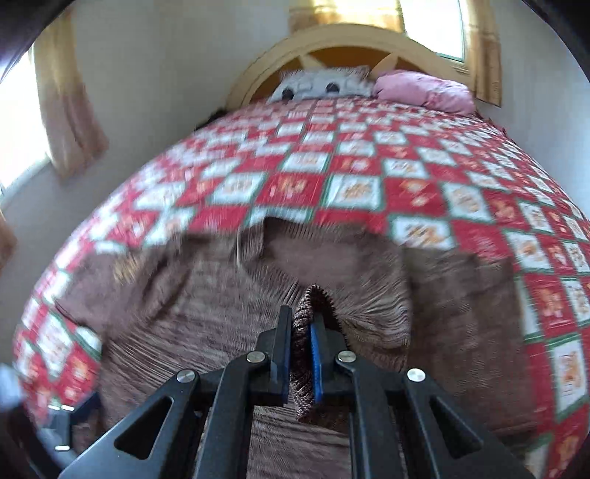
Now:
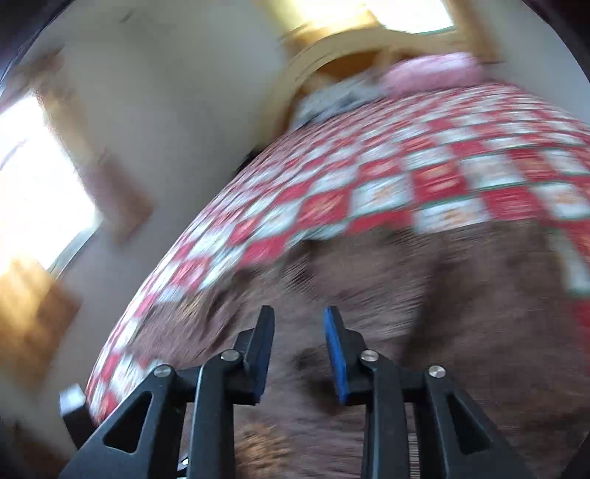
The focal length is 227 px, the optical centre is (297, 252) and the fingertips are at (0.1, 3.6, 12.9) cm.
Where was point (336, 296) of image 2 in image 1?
[296, 288]
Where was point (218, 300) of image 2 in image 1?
[163, 264]
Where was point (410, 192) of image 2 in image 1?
[382, 199]
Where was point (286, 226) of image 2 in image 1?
[246, 198]
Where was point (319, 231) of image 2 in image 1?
[281, 212]
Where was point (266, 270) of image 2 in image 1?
[219, 240]
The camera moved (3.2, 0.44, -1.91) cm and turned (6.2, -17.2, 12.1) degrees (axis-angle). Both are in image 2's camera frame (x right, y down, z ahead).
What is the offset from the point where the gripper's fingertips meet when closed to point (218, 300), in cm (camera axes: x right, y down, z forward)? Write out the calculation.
Match in image 1: (163, 264)
Lens distortion: too large to triangulate
Depth: about 31.1 cm
Right of the camera: about -11.5 cm
Down from the camera: about 7.0 cm
From the fingertips = (right, down, depth) - fingertips = (-11.5, 7.0, 31.1) - (0.1, 3.6, 12.9) = (-11.6, 3.4, 18.2) cm
Between the fingers? no
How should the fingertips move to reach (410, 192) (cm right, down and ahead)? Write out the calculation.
Match in image 1: (382, 199)
Lens distortion: too large to triangulate
Depth: about 29.1 cm
Right of the camera: about 16.3 cm
Down from the camera: about -8.7 cm
From the fingertips = (right, down, depth) - fingertips = (16.3, -8.7, 29.1) - (0.1, 3.6, 12.9) = (16.2, -12.3, 16.2) cm
Between the fingers? no
